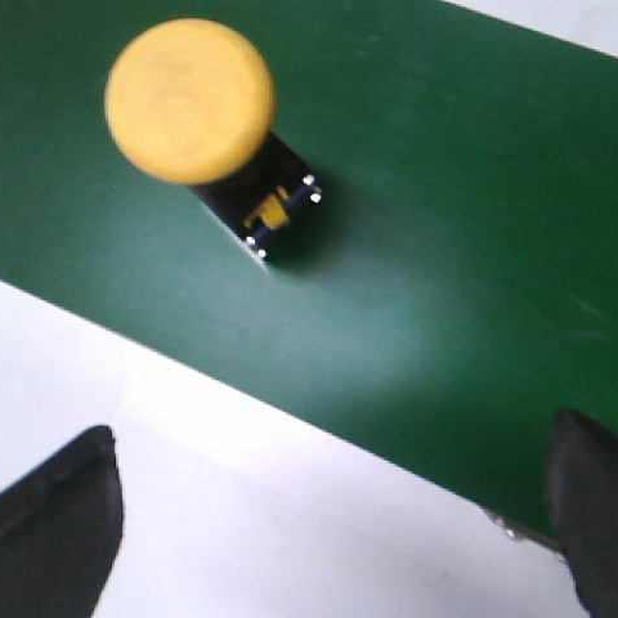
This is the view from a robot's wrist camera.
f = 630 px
To point right at the yellow button, the image-frame shift for the gripper is up.
Projected onto the approach axis, the distance from the fingertips to the yellow button comes to 4.8 cm.
The TCP must translate sideways to align with the yellow button, by 3.2 cm to the left.
